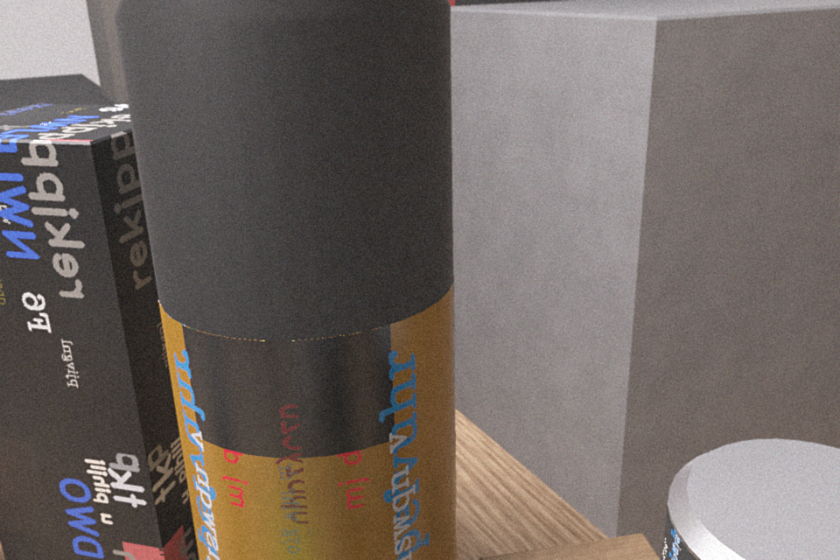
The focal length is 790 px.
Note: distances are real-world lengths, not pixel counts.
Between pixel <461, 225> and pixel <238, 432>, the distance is 109 cm.
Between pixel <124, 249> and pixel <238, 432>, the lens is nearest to pixel <238, 432>.
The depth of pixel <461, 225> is 129 cm.
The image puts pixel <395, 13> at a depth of 18 cm.
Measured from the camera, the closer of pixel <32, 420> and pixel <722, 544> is pixel <722, 544>.
